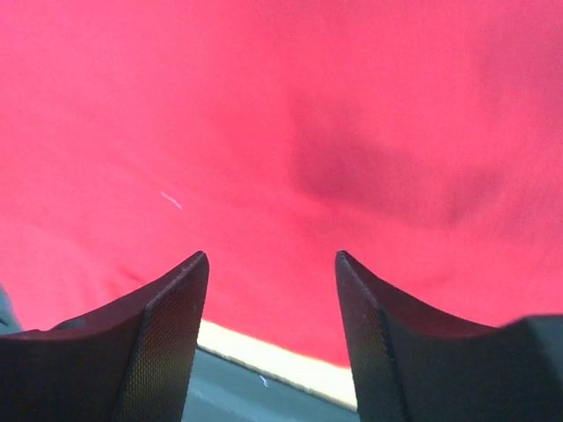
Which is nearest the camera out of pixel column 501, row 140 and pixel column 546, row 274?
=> pixel column 501, row 140
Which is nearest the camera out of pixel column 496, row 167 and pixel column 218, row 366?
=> pixel column 496, row 167
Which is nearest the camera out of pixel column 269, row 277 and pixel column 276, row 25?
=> pixel column 276, row 25
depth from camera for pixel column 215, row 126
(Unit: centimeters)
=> 18.2
